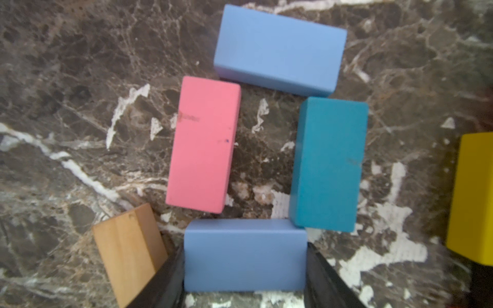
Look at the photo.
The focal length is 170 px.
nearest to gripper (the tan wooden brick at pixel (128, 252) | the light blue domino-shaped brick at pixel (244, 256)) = light blue domino-shaped brick
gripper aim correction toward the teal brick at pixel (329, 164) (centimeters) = right 4 and up 5
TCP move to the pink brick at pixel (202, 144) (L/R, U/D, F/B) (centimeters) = left 2, up 5 and forward 2
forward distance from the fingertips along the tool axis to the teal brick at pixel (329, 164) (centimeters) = 1
